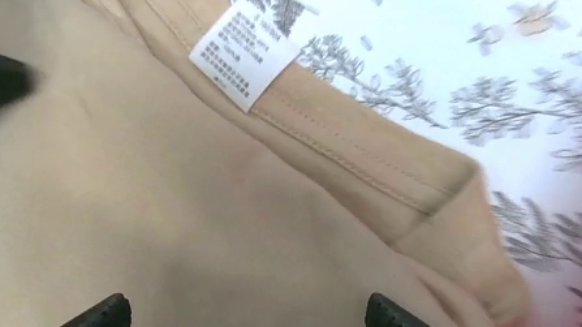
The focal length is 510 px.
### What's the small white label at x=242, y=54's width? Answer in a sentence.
The small white label at x=242, y=54 measures 1.2 inches across.

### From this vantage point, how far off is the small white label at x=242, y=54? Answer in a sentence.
The z-distance from the camera to the small white label at x=242, y=54 is 7.6 inches.

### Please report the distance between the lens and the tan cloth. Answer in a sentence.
Seen from the camera, the tan cloth lies at a depth of 6.8 inches.

